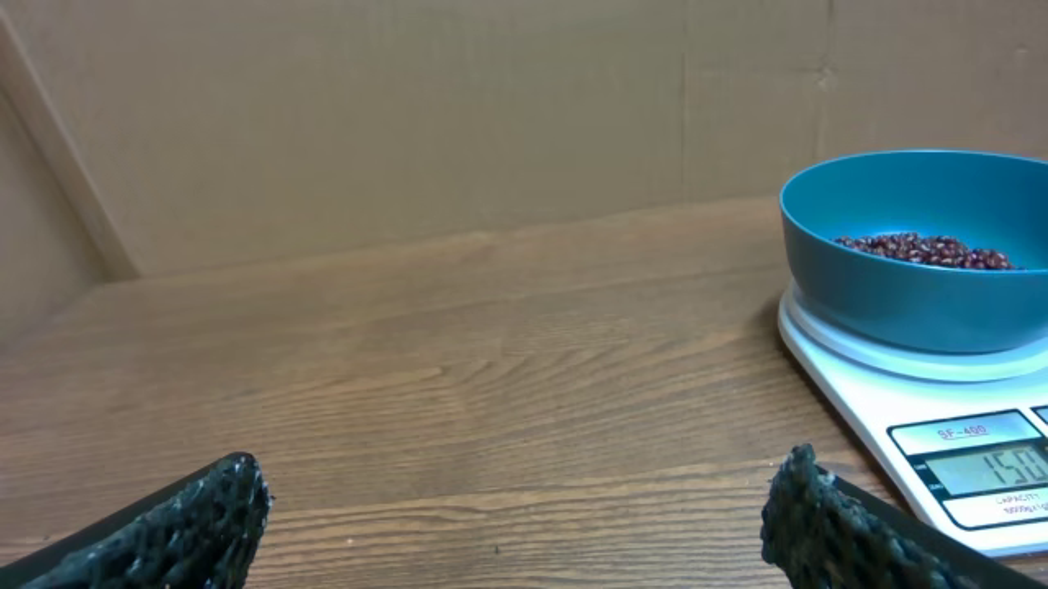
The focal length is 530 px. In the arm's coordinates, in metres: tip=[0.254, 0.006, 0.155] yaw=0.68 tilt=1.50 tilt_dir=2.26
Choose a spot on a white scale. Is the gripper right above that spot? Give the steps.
White scale: at (944, 411)
Going straight down, the gripper lands: below the picture
Gap right in the picture ≈ 0.198 m
Gap up in the picture ≈ 0.138 m
Picture right, in the arm's axes = (cos(yaw), sin(yaw)) = (cos(0.68), sin(0.68)) = (0.778, 0.629)
Picture up, in the arm's axes = (-sin(yaw), cos(yaw)) = (-0.629, 0.778)
Move = gap right × picture right + gap up × picture up = 0.198 × (0.778, 0.629) + 0.138 × (-0.629, 0.778) = (0.067, 0.232) m
New position = tip + move = (0.254, 0.006) + (0.067, 0.232) = (0.321, 0.238) m
Distance to move = √(0.067² + 0.232²) = 0.241 m
Lined up (within 0.02 m)? 0.241 ≥ 0.02, so no
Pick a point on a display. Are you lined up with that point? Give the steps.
Display: at (994, 468)
Going straight down, the gripper lands: below the picture
Gap right in the picture ≈ 0.199 m
Gap up in the picture ≈ 0.105 m
Picture right, in the arm's axes = (cos(yaw), sin(yaw)) = (cos(0.68), sin(0.68)) = (0.778, 0.629)
Picture up, in the arm's axes = (-sin(yaw), cos(yaw)) = (-0.629, 0.778)
Move = gap right × picture right + gap up × picture up = 0.199 × (0.778, 0.629) + 0.105 × (-0.629, 0.778) = (0.089, 0.207) m
New position = tip + move = (0.254, 0.006) + (0.089, 0.207) = (0.343, 0.213) m
Distance to move = √(0.089² + 0.207²) = 0.225 m
Lined up (within 0.02 m)? 0.225 ≥ 0.02, so no
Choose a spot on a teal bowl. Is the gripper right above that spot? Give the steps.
Teal bowl: at (966, 195)
Going straight down, the gripper lands: below the picture
Gap right in the picture ≈ 0.282 m
Gap up in the picture ≈ 0.268 m
Picture right, in the arm's axes = (cos(yaw), sin(yaw)) = (cos(0.68), sin(0.68)) = (0.778, 0.629)
Picture up, in the arm's axes = (-sin(yaw), cos(yaw)) = (-0.629, 0.778)
Move = gap right × picture right + gap up × picture up = 0.282 × (0.778, 0.629) + 0.268 × (-0.629, 0.778) = (0.051, 0.386) m
New position = tip + move = (0.254, 0.006) + (0.051, 0.386) = (0.305, 0.392) m
Distance to move = √(0.051² + 0.386²) = 0.389 m
Lined up (within 0.02 m)? 0.389 ≥ 0.02, so no
